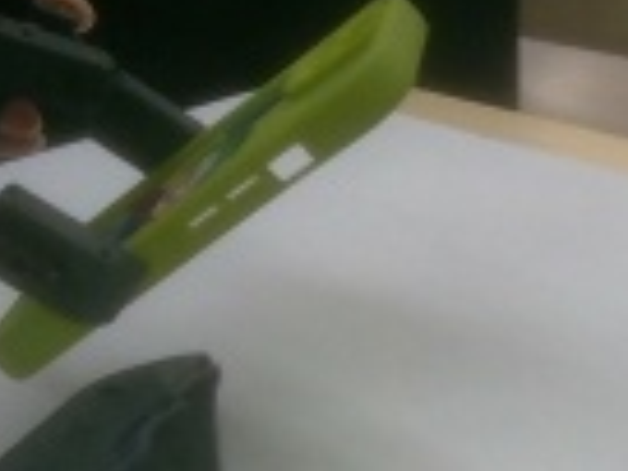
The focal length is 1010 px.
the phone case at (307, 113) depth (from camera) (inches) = 10.2
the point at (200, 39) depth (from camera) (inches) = 56.4
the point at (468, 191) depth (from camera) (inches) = 20.3
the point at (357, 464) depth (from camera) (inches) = 12.6
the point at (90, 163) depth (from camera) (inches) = 24.3
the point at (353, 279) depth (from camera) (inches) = 17.5
